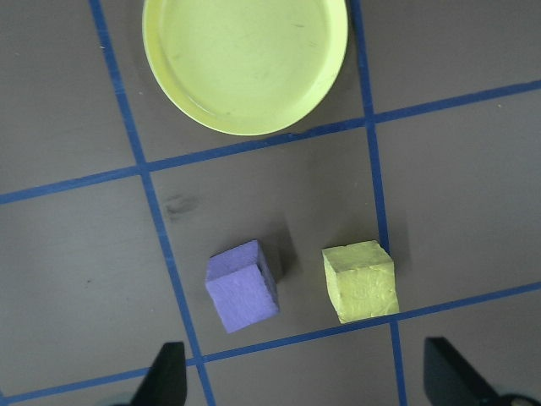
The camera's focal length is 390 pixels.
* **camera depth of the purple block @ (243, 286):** 15.5 in.
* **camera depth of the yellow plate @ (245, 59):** 15.2 in.
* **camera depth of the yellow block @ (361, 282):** 15.4 in.
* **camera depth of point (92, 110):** 15.5 in.
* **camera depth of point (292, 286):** 18.1 in.
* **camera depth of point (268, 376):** 19.4 in.
